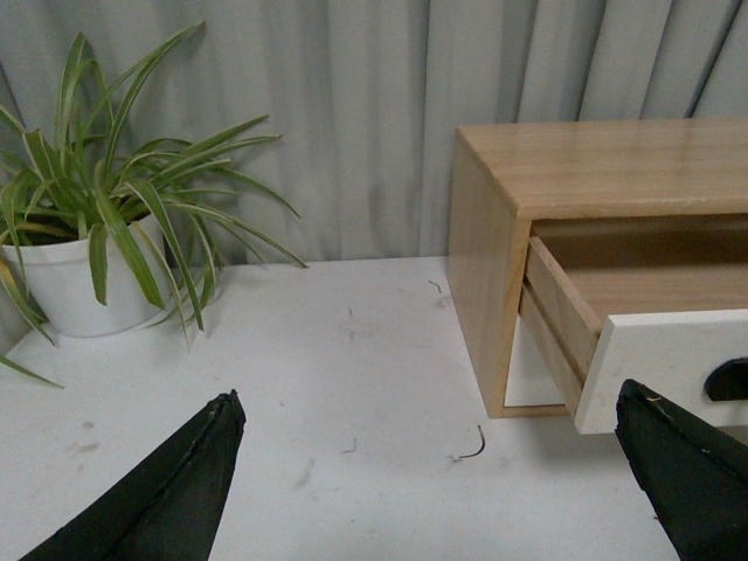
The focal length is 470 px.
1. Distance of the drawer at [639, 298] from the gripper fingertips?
Around 323 millimeters, I'd say.
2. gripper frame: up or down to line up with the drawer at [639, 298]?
The gripper should go down.
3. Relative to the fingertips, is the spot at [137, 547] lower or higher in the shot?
In the shot, the spot at [137, 547] appears lower than the fingertips.
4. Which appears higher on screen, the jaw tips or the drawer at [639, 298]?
In the photo, the drawer at [639, 298] appears higher than the jaw tips.
